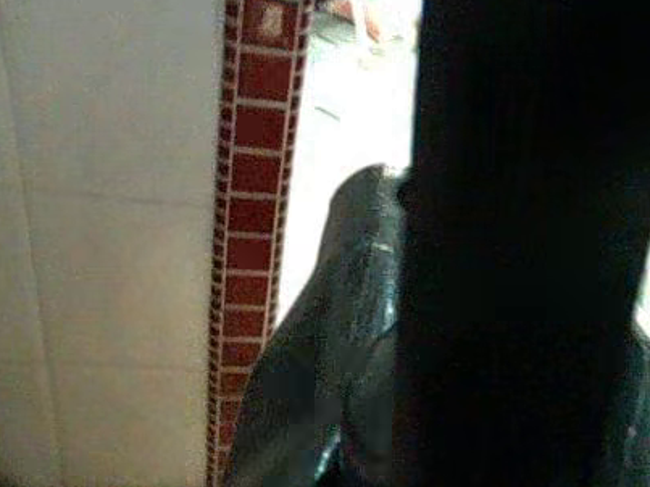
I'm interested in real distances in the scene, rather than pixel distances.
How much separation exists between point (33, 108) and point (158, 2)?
15.2cm

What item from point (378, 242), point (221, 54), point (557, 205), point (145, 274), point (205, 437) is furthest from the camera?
point (205, 437)

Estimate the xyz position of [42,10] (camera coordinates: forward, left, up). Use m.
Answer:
(0.532, 0.222, 0.185)

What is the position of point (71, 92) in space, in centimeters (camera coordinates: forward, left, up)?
(57.7, 21.5, 13.0)

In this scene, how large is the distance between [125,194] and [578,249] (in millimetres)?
629

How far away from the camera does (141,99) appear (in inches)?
22.87

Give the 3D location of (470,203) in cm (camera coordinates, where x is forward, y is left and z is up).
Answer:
(5.4, -1.2, 0.3)

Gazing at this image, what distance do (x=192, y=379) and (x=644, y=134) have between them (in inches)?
31.48

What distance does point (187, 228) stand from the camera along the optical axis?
0.670 m

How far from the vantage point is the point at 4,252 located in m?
0.686

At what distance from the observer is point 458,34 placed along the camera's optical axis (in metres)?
0.051

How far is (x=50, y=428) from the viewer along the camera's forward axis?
86.4 centimetres

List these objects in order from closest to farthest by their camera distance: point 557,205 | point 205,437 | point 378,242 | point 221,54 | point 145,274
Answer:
point 557,205, point 378,242, point 221,54, point 145,274, point 205,437

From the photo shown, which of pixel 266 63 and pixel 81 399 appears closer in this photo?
pixel 266 63

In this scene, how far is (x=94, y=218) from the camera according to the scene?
66.2cm

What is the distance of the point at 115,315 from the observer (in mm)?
744

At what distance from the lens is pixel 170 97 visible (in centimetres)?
57.9

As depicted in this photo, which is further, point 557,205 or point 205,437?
point 205,437

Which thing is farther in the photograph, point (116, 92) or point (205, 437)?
point (205, 437)

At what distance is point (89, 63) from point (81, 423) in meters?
0.484

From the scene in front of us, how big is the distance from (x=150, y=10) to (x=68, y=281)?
314mm

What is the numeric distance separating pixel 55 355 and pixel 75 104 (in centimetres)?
32.7

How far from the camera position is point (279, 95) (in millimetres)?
576
